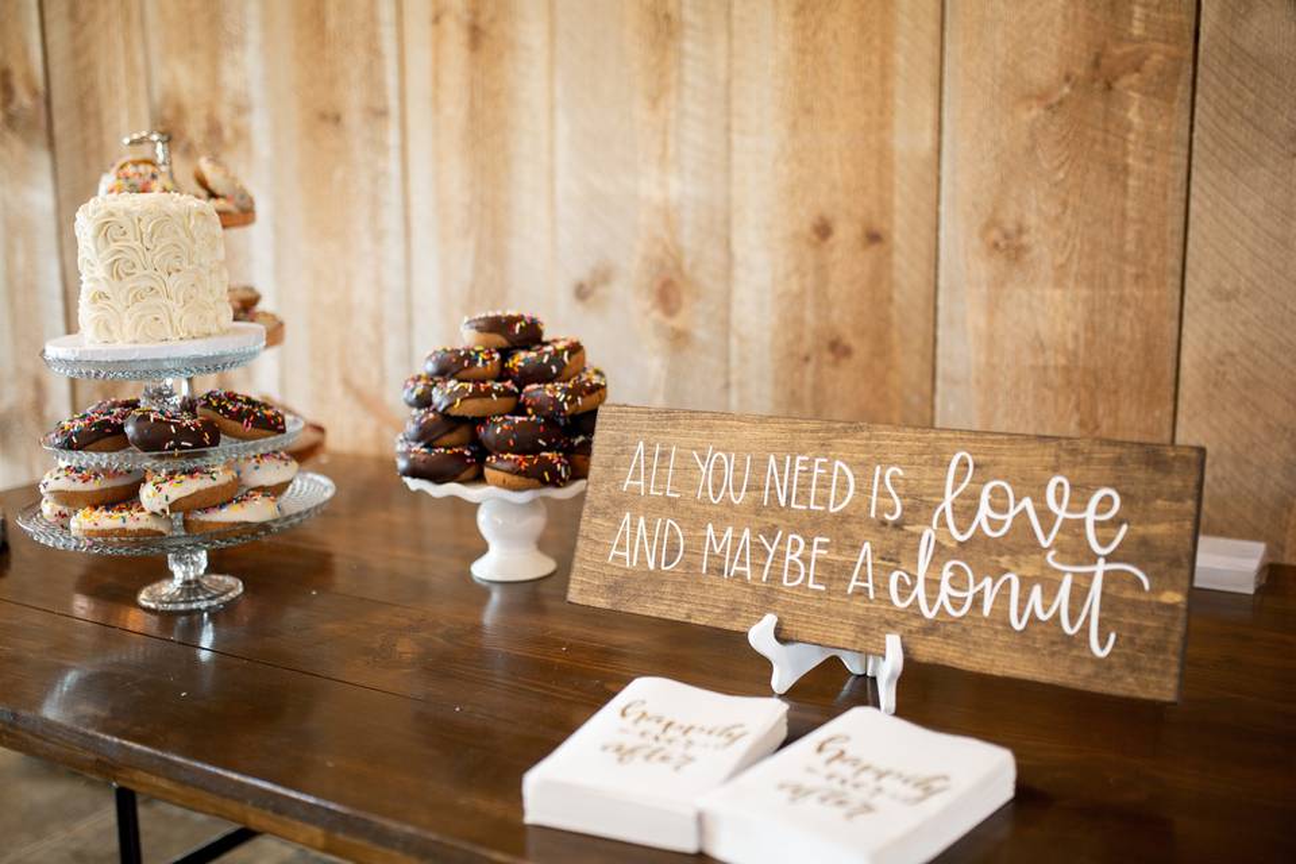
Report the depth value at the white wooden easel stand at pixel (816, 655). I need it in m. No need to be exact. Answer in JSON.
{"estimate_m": 1.3}
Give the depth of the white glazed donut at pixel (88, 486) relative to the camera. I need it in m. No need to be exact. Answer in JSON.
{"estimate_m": 1.5}
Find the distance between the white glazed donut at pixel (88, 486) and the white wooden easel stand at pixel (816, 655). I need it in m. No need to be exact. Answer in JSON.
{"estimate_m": 0.6}
